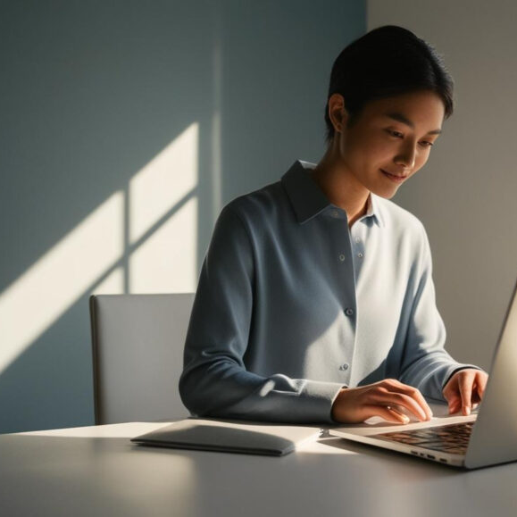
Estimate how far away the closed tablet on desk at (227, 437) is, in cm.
102.8
